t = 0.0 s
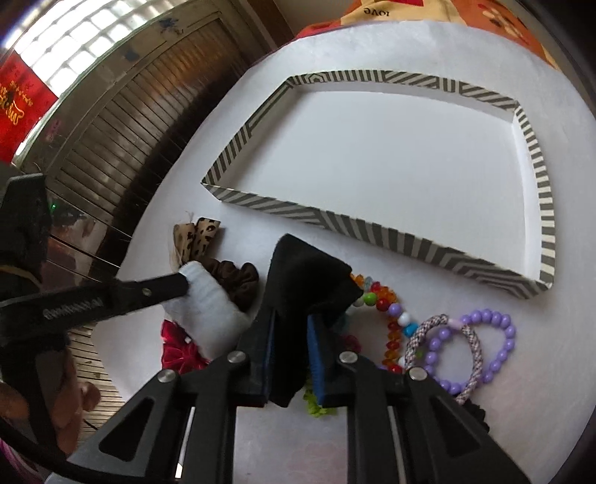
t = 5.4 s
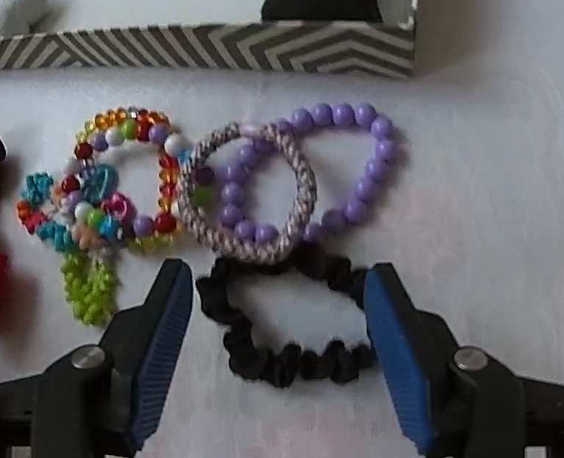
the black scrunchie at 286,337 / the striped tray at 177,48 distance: 135 millimeters.
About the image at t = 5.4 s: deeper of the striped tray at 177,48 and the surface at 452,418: The striped tray at 177,48.
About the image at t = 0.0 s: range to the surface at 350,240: 176 millimeters.
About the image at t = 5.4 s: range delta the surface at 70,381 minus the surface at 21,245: -137 millimeters.
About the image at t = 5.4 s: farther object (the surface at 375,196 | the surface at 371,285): The surface at 375,196.
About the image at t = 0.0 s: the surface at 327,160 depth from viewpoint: 217 millimeters.
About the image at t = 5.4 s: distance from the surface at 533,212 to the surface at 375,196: 65 millimeters.
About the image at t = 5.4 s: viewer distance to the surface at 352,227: 173 millimeters.
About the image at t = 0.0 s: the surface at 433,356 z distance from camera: 114 millimeters.
